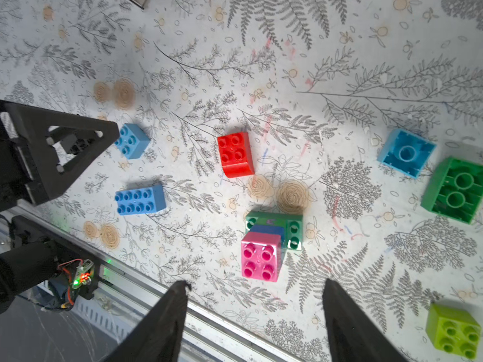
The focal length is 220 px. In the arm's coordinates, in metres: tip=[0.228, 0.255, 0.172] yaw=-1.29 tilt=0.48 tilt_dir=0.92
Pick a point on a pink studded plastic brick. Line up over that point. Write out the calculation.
Pink studded plastic brick: pixel (261, 246)
Spot straight below the gripper: (297, 205)
Offset right in the picture ~ -0.020 m
Offset up in the picture ~ -0.016 m
Picture right, in the arm's axes = (cos(yaw), sin(yaw)) = (cos(-1.29), sin(-1.29)) = (0.277, -0.961)
Picture up, in the arm's axes = (-sin(yaw), cos(yaw)) = (0.961, 0.277)
Move = offset right * picture right + offset up * picture up = -0.020 * (0.277, -0.961) + (-0.016) * (0.961, 0.277) = (-0.021, 0.015) m
Goal = tip + move = (0.228, 0.255) + (-0.021, 0.015) = (0.207, 0.270) m
Distance to move = sqrt((-0.021)**2 + 0.015**2) = 0.026 m
Lined up before the move (within 0.02 m)? 0.026 >= 0.02, so no
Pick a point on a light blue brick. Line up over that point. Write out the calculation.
Light blue brick: pixel (132, 143)
Spot straight below the gripper: (297, 205)
Offset right in the picture ~ -0.204 m
Offset up in the picture ~ 0.064 m
Picture right, in the arm's axes = (cos(yaw), sin(yaw)) = (cos(-1.29), sin(-1.29)) = (0.277, -0.961)
Picture up, in the arm's axes = (-sin(yaw), cos(yaw)) = (0.961, 0.277)
Move = offset right * picture right + offset up * picture up = -0.204 * (0.277, -0.961) + 0.064 * (0.961, 0.277) = (0.005, 0.214) m
Goal = tip + move = (0.228, 0.255) + (0.005, 0.214) = (0.233, 0.469) m
Distance to move = sqrt(0.005**2 + 0.214**2) = 0.214 m
Lined up before the move (within 0.02 m)? 0.214 >= 0.02, so no
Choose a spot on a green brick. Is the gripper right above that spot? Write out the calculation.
Green brick: pixel (460, 180)
Spot straight below the gripper: (297, 205)
Offset right in the picture ~ 0.139 m
Offset up in the picture ~ 0.036 m
Picture right, in the arm's axes = (cos(yaw), sin(yaw)) = (cos(-1.29), sin(-1.29)) = (0.277, -0.961)
Picture up, in the arm's axes = (-sin(yaw), cos(yaw)) = (0.961, 0.277)
Move = offset right * picture right + offset up * picture up = 0.139 * (0.277, -0.961) + 0.036 * (0.961, 0.277) = (0.073, -0.124) m
Goal = tip + move = (0.228, 0.255) + (0.073, -0.124) = (0.301, 0.131) m
Distance to move = sqrt(0.073**2 + (-0.124)**2) = 0.144 m
Lined up (within 0.02 m)? 0.144 >= 0.02, so no
